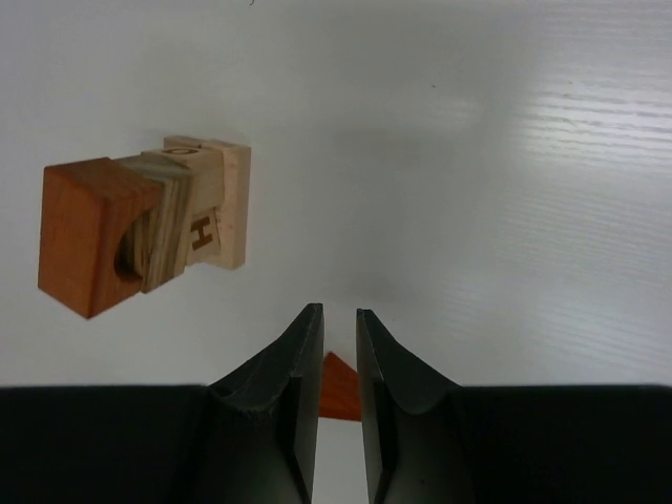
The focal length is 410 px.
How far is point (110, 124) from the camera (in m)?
0.26
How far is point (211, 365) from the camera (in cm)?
30.9
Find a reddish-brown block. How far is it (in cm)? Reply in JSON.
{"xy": [82, 236], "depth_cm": 16.0}
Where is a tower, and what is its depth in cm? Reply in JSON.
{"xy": [158, 221], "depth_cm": 19.0}
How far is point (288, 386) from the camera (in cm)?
7.6
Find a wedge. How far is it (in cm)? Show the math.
Pixel: (338, 386)
Edges: (340, 359), (340, 419)
Apparent size = 419 − 359 = 60 px
Actual size ≈ 3.6 cm
Depth = focal length × actual size / apparent size = 410 × 3.6 / 60 = 24.6 cm
